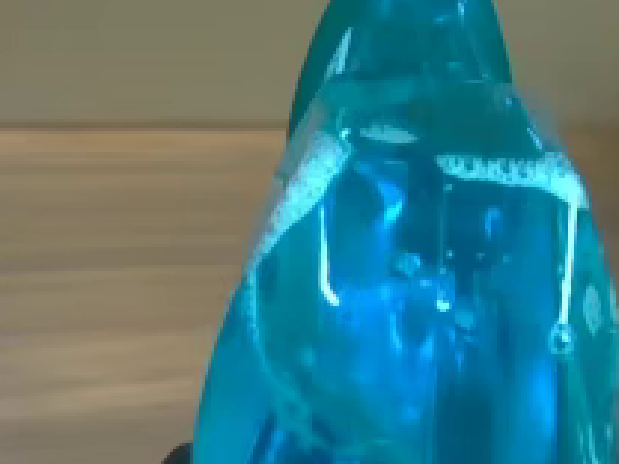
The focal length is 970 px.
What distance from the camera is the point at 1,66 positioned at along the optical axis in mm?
540

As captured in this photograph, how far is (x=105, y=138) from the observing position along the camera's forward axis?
619 millimetres

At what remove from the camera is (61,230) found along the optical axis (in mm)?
583

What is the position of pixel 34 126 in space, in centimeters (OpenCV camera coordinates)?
(-16.5, -6.5, 60.3)

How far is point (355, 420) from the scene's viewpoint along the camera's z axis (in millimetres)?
75

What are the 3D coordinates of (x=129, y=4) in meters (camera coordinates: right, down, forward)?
(-0.093, -0.119, 0.507)

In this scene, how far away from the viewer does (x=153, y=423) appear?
54.4 cm

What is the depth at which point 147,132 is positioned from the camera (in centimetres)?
62.9

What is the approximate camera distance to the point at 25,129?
23.85 inches

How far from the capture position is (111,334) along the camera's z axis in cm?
56.1

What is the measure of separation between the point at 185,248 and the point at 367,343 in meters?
0.529

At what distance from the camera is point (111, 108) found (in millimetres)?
599

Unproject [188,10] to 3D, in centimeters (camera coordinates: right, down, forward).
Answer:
(-6.4, -11.9, 52.0)
